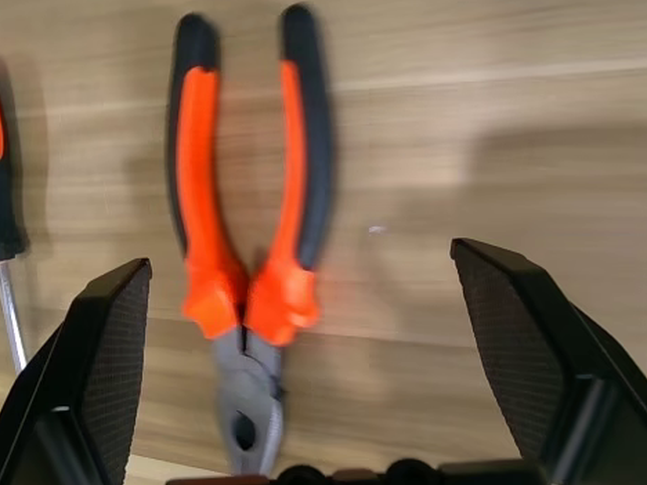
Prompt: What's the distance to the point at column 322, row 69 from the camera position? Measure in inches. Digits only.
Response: 7

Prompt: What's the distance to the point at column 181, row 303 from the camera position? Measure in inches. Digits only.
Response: 8

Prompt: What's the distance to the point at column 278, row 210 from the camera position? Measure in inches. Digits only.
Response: 7

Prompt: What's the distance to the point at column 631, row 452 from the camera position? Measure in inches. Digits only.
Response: 3

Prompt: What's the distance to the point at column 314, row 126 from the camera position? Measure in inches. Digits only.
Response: 7

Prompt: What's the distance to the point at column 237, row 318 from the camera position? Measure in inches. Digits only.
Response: 7

